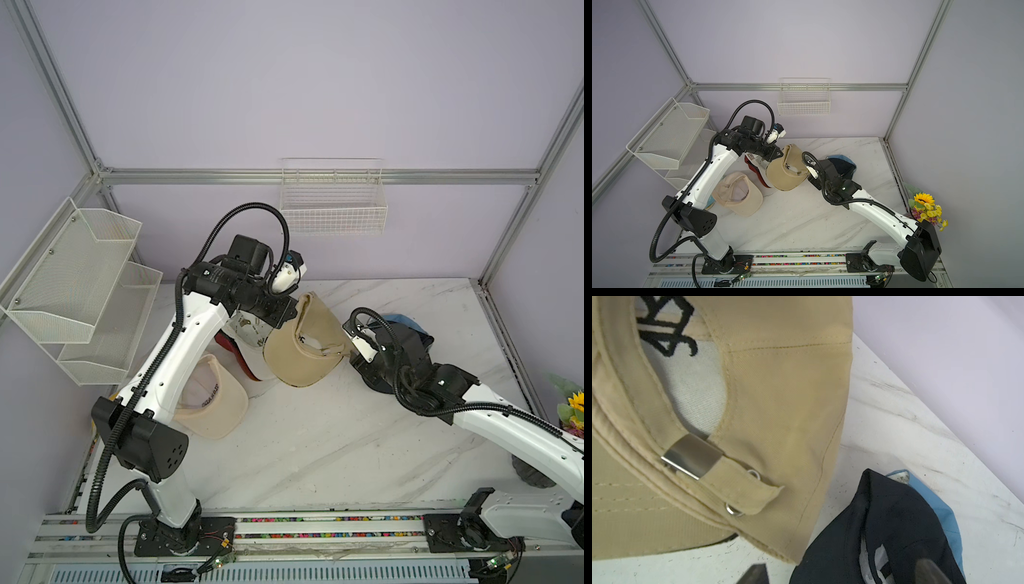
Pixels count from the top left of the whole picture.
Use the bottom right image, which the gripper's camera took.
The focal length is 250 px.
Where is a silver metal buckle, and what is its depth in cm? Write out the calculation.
Location: (692, 455)
Edge pixels: (674, 444), (711, 469)
Size in the image = √((711 − 674)² + (469 − 444)²) = 45 px
Physical size ≈ 2.1 cm
Depth = focal length × physical size / size in the image = 250 × 2.1 / 45 = 11.7 cm
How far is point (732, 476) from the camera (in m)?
0.126
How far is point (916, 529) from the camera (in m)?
0.344
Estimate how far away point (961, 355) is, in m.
0.455
